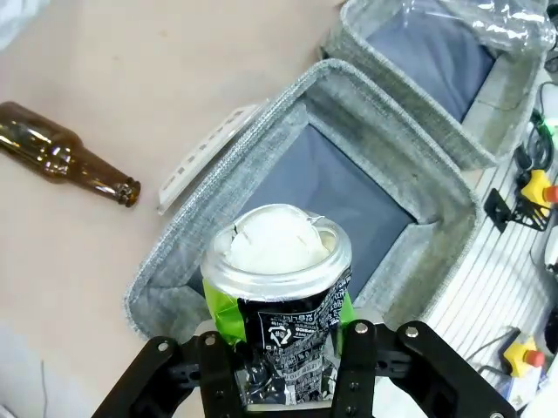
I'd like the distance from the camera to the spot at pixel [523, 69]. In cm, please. Roughly 30.5cm from the viewpoint.
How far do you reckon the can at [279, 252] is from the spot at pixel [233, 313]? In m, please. My estimate is 0.027m.
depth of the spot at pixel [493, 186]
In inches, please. The spot at pixel [493, 186] sits about 21.3in away.
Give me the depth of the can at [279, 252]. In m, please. About 0.107m from the camera.
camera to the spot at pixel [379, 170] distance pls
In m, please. Somewhere near 0.332m.
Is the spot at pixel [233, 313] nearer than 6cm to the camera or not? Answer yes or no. No
